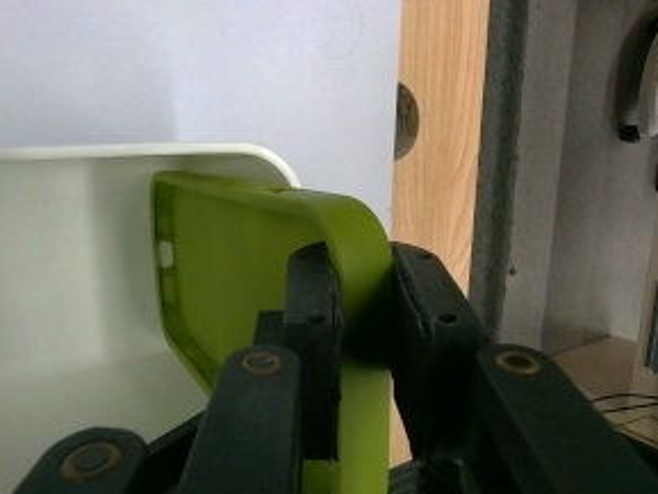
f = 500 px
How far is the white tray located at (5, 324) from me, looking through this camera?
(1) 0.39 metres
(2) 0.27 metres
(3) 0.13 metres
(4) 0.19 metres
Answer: (4) 0.19 metres
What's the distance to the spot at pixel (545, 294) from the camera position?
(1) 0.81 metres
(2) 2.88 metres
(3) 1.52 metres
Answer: (3) 1.52 metres
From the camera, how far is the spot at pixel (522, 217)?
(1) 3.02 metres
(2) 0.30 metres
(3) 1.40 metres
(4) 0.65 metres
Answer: (3) 1.40 metres
